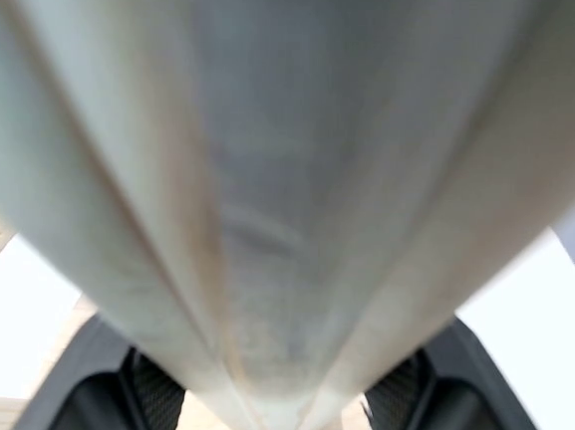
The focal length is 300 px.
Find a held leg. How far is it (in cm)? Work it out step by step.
Pixel: (279, 186)
Opposite edges: (0, 214), (564, 214)
Span in pixels = 564 − 0 = 564 px
Physical span ≈ 7.2 cm
Distance = focal length × physical span / span in pixels = 300 × 7.2 / 564 = 3.8 cm
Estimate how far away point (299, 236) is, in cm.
4.3
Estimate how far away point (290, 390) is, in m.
0.067
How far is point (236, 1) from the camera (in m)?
0.030
